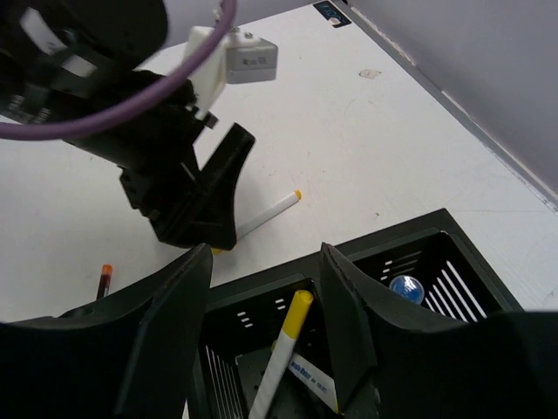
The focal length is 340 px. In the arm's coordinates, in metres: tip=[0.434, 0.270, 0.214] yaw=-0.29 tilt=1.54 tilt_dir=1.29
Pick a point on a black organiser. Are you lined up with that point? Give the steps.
Black organiser: at (262, 283)
Where the gripper would land, going straight down: (283, 324)
Error right in the image ≈ -0.011 m
Error up in the image ≈ 0.018 m
Image right, in the arm's axes = (cos(yaw), sin(yaw)) = (cos(-0.29), sin(-0.29)) = (0.958, -0.286)
Image up, in the arm's axes = (-sin(yaw), cos(yaw)) = (0.286, 0.958)
Move = error right × image right + error up × image up = -0.011 × (0.958, -0.286) + 0.018 × (0.286, 0.958) = (-0.005, 0.020) m
Goal = tip + move = (0.434, 0.270) + (-0.005, 0.020) = (0.429, 0.290) m
Distance to move = √((-0.005)² + 0.020²) = 0.021 m
Lined up (within 0.02 m)? 0.021 ≥ 0.02, so no
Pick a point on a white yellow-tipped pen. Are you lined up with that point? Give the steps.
White yellow-tipped pen: at (283, 350)
Where the gripper would land, going straight down: (283, 324)
Error right in the image ≈ -0.001 m
Error up in the image ≈ -0.014 m
Image right, in the arm's axes = (cos(yaw), sin(yaw)) = (cos(-0.29), sin(-0.29)) = (0.958, -0.286)
Image up, in the arm's axes = (-sin(yaw), cos(yaw)) = (0.286, 0.958)
Move = error right × image right + error up × image up = -0.001 × (0.958, -0.286) + (-0.014) × (0.286, 0.958) = (-0.005, -0.013) m
Goal = tip + move = (0.434, 0.270) + (-0.005, -0.013) = (0.429, 0.257) m
Distance to move = √((-0.005)² + (-0.013)²) = 0.014 m
Lined up (within 0.02 m)? 0.014 < 0.02, so yes
